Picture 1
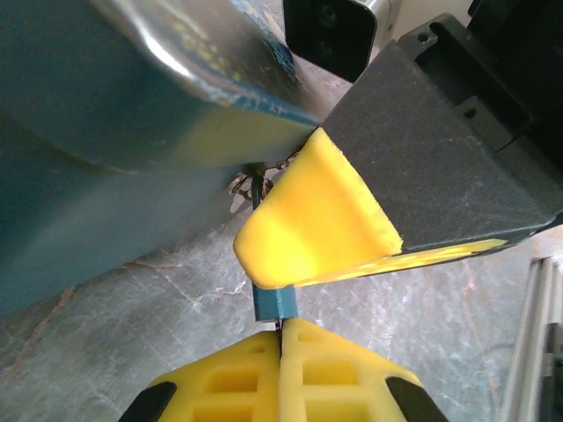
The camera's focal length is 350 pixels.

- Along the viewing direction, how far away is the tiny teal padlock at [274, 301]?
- 0.088 meters
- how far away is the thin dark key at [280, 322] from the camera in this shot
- 0.090 meters
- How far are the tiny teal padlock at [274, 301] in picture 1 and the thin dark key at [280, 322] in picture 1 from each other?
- 0.007 meters
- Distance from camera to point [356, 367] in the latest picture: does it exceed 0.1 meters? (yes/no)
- No
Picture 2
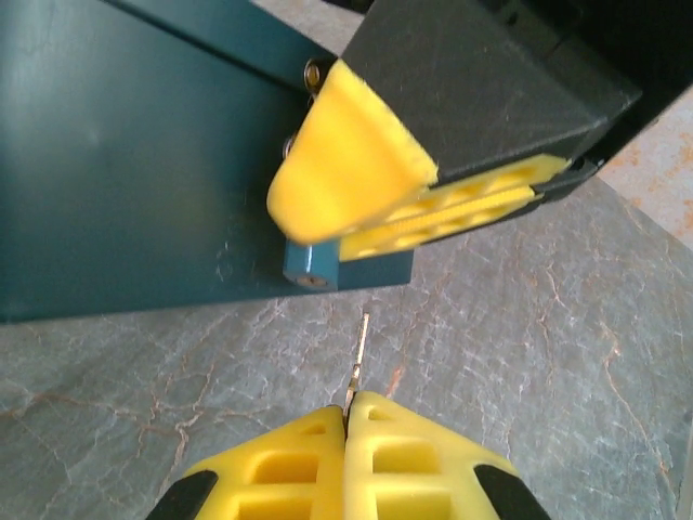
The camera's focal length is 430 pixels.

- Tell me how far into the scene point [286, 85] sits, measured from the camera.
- 0.105 meters
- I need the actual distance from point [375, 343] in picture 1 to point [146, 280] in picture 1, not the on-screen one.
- 0.153 meters
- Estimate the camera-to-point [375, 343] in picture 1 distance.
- 0.226 meters
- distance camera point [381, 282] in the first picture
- 0.260 meters
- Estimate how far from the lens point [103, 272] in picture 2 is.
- 0.080 meters
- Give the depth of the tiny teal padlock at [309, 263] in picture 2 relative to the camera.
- 0.100 meters
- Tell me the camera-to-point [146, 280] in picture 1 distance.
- 0.152 meters
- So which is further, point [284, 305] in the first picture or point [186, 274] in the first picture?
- Point [186, 274] in the first picture
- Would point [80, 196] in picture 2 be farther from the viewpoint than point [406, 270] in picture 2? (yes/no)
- No
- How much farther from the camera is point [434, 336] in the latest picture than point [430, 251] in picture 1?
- 0.219 meters
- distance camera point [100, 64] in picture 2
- 0.075 meters
